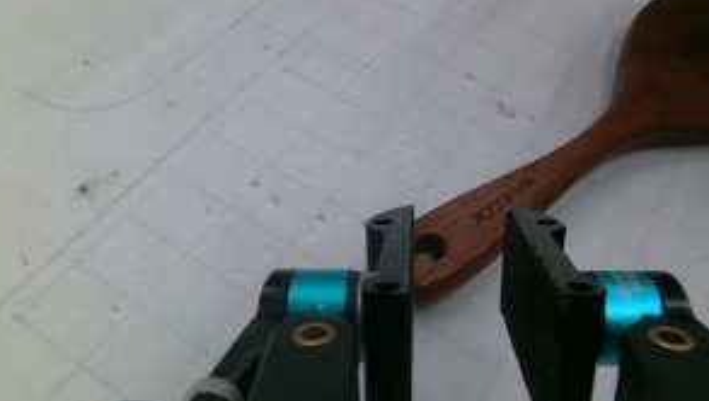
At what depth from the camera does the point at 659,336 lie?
65 millimetres

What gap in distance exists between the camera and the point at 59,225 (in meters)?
0.168

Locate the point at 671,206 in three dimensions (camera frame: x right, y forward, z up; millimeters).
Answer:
(111, 173, -2)

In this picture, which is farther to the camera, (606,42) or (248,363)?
(606,42)

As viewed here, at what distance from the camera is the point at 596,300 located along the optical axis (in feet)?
0.232

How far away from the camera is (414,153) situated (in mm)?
184

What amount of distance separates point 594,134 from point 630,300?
118mm

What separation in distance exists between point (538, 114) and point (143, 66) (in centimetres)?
14.9

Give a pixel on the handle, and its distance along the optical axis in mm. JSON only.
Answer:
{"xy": [446, 237], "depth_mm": 149}

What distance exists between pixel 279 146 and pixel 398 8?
3.49 inches

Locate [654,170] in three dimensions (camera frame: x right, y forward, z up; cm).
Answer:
(10.9, 18.1, 1.1)

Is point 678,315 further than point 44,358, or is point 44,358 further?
point 44,358

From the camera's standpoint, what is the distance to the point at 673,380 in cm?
5.6

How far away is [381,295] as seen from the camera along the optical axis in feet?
0.244

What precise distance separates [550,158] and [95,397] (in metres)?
0.150

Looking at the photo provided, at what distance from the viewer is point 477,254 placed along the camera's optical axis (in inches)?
5.79

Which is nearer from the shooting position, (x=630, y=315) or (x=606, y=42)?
(x=630, y=315)

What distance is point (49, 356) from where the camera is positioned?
14.5cm
